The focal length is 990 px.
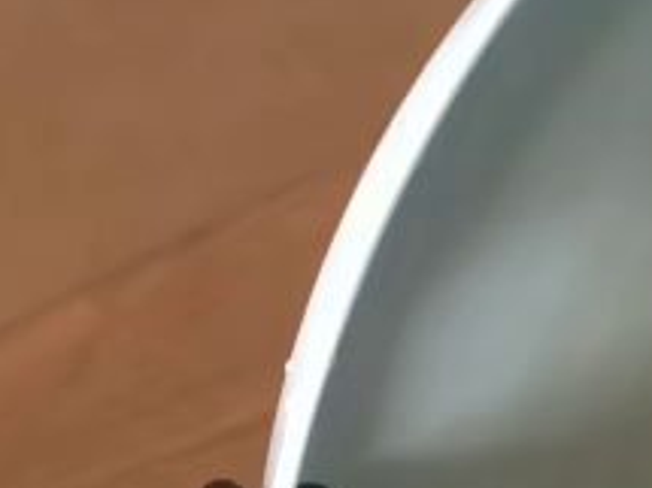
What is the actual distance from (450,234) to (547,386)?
2.6 centimetres

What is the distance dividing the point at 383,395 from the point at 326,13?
0.470 m

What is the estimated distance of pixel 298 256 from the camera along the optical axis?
602mm

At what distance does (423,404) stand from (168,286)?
0.570m

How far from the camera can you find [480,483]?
117 millimetres

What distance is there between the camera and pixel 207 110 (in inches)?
23.69

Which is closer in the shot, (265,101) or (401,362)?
(401,362)

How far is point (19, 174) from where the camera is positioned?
0.637m

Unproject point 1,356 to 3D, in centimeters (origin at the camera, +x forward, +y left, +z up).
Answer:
(74.6, 24.9, -8.6)

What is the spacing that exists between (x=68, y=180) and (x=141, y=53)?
0.119 meters

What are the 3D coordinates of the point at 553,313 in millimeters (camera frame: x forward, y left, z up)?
(110, -25, -7)

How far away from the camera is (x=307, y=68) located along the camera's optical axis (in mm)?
580

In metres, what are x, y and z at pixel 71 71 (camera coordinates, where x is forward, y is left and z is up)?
(0.577, 0.153, 0.104)

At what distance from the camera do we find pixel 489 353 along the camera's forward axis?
109 millimetres

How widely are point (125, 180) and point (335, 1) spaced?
193mm

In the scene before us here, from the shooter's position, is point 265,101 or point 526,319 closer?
point 526,319

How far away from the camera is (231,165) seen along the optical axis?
637 mm

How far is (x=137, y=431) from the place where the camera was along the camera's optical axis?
604mm

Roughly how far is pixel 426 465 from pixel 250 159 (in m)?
0.530

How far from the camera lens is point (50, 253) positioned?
2.283 feet
